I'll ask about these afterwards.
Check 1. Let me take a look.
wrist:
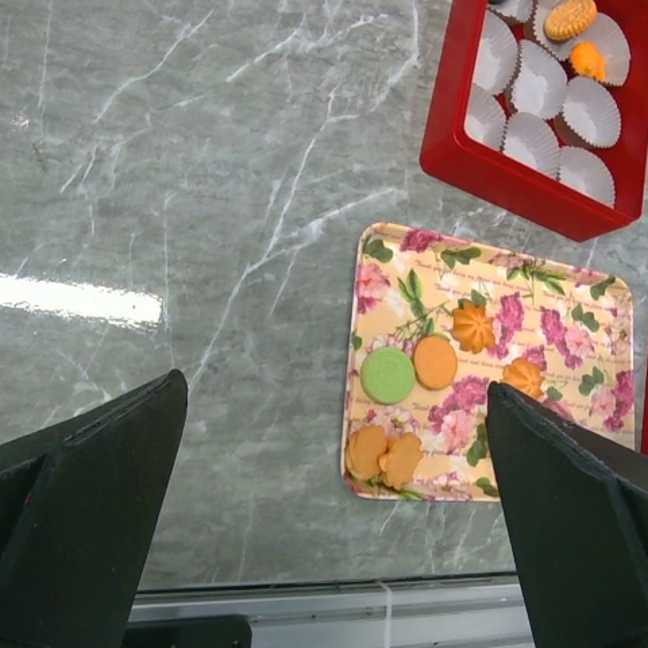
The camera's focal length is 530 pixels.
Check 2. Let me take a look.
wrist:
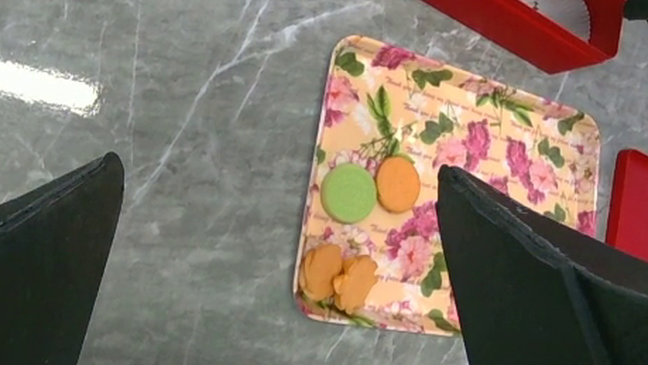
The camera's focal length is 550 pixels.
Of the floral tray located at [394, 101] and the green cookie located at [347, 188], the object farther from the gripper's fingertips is the floral tray.
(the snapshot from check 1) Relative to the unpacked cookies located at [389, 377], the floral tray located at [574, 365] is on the right in the image.
